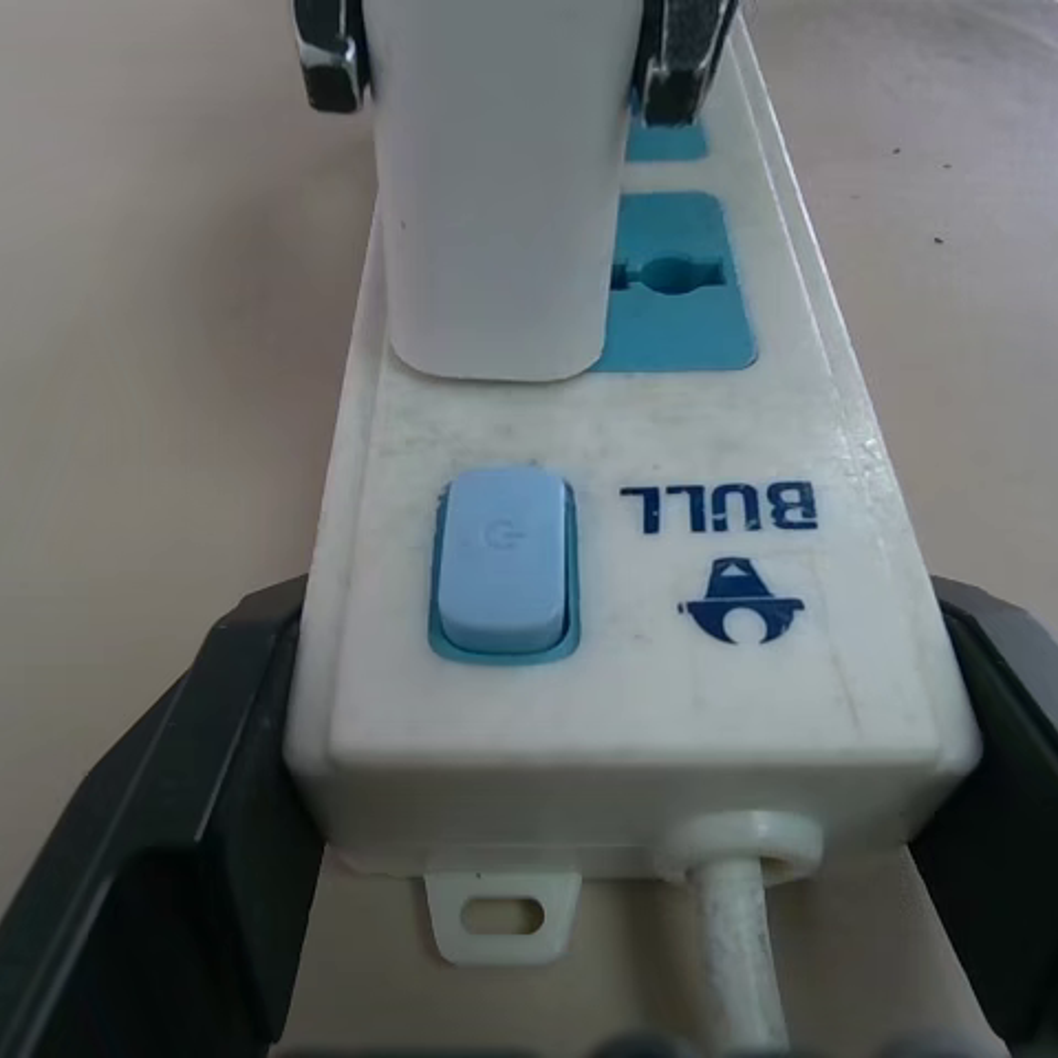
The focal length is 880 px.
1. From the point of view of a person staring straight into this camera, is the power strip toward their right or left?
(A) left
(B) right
A
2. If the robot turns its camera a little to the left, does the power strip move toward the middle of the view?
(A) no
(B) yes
A
